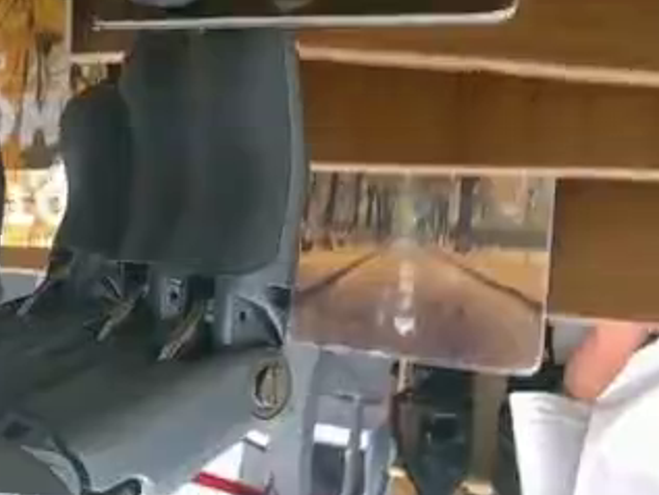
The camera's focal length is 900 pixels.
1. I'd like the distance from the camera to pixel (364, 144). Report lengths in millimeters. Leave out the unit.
176
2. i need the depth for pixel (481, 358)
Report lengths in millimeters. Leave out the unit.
188
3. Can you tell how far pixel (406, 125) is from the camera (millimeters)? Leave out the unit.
176
